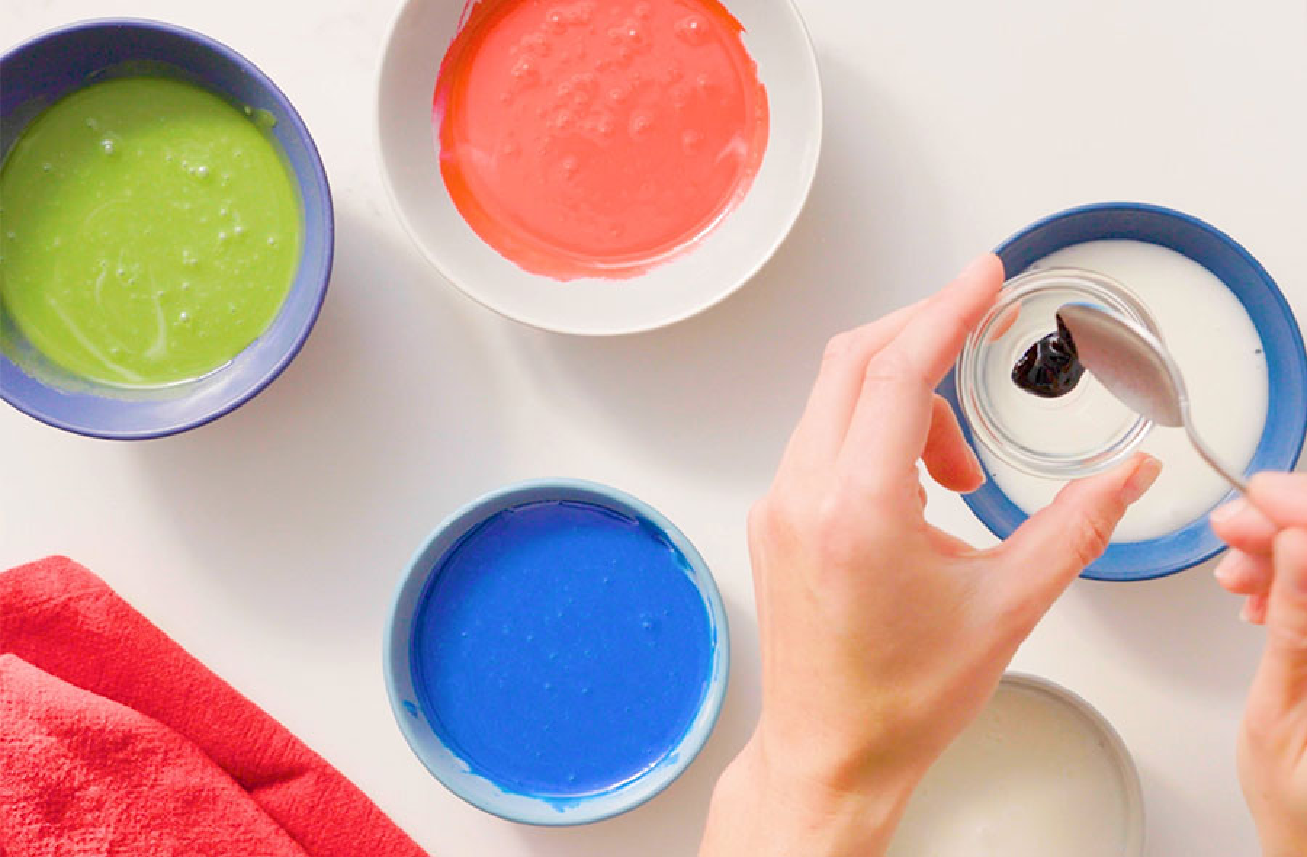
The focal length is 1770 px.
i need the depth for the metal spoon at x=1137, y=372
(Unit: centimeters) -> 51.5 cm
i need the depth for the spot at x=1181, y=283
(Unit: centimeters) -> 58.8 cm
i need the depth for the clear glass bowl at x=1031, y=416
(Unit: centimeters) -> 59.0 cm
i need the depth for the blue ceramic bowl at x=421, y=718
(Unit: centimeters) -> 60.6 cm
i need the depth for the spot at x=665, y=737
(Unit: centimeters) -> 60.9 cm
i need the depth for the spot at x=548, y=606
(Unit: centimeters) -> 61.1 cm
